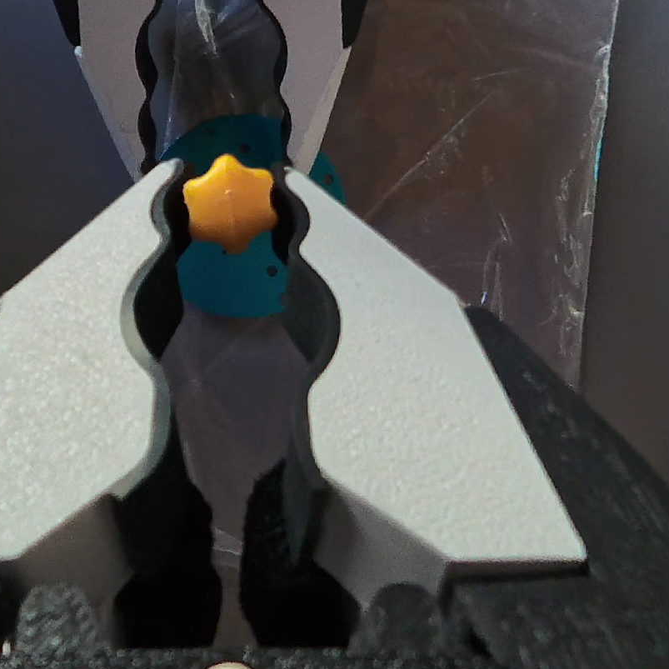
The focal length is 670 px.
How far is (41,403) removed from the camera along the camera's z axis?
0.077 metres

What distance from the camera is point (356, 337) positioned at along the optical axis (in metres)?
0.092

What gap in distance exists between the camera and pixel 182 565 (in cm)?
27.4

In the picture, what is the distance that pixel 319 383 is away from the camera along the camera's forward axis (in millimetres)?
85

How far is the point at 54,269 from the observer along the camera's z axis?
97 mm

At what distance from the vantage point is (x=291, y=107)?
220 millimetres
